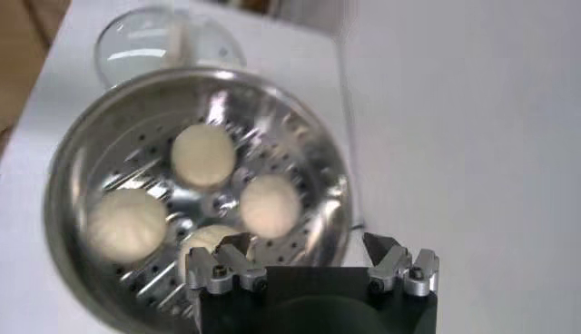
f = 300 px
(1) Say how much deeper point (307, 160) sits than point (231, 242). (Unit: m) Leave out the unit.
Solution: 0.213
(2) Say how much deeper point (403, 168) sits than point (55, 212). (Unit: m) Leave out the unit.
Solution: 0.255
(3) Say how much deeper point (81, 155) sits than point (287, 300). (Unit: m) Leave out the unit.
Solution: 0.159
(4) Is point (560, 23) more distant from the camera than 0.6 metres? True or false?
Solution: False
